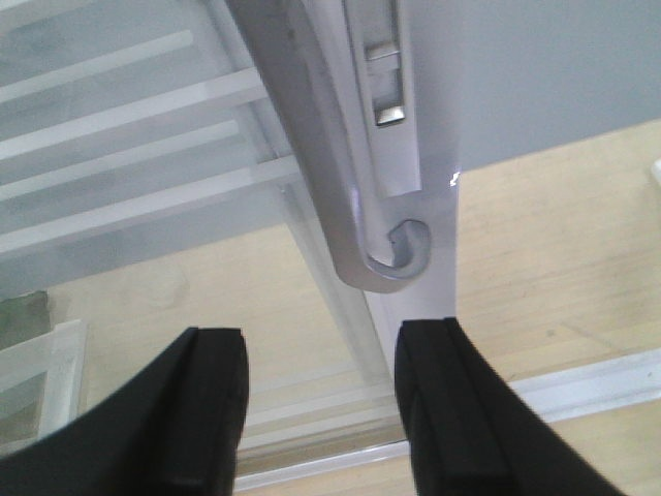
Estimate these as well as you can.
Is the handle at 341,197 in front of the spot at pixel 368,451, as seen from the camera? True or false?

true

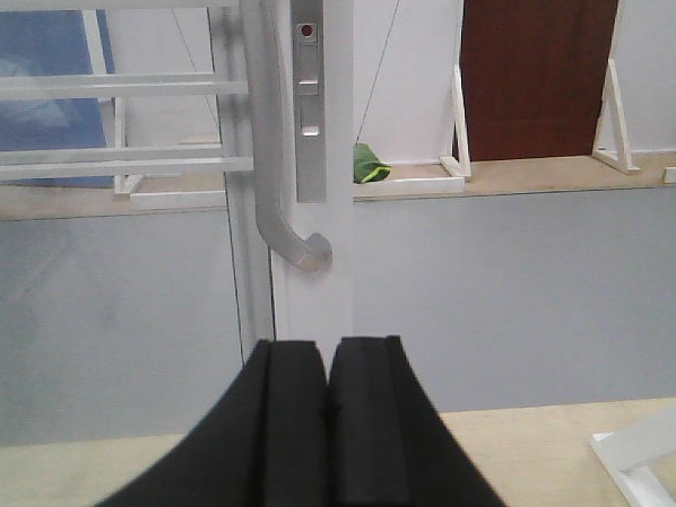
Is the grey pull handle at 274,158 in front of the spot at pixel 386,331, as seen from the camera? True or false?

true

